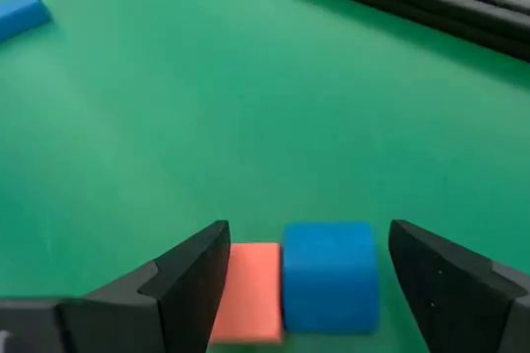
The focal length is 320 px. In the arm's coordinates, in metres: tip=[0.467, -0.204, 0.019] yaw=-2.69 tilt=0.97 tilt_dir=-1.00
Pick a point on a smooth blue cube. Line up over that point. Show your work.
Smooth blue cube: at (328, 275)
Going straight down, the gripper lands at: (308, 232)
Gap right in the picture: about 0.006 m
Gap up in the picture: about -0.016 m
Picture right, in the arm's axes = (cos(yaw), sin(yaw)) = (cos(-2.69), sin(-2.69)) = (-0.900, -0.436)
Picture up, in the arm's axes = (-sin(yaw), cos(yaw)) = (0.436, -0.900)
Move = gap right * picture right + gap up * picture up = 0.006 * (-0.900, -0.436) + (-0.016) * (0.436, -0.900) = (-0.012, 0.012) m
Target = tip + move = (0.467, -0.204) + (-0.012, 0.012) = (0.455, -0.192) m
Distance to move = sqrt((-0.012)^2 + 0.012^2) = 0.017 m
Already lined up (within 0.02 m)? 0.017 < 0.02, so yes
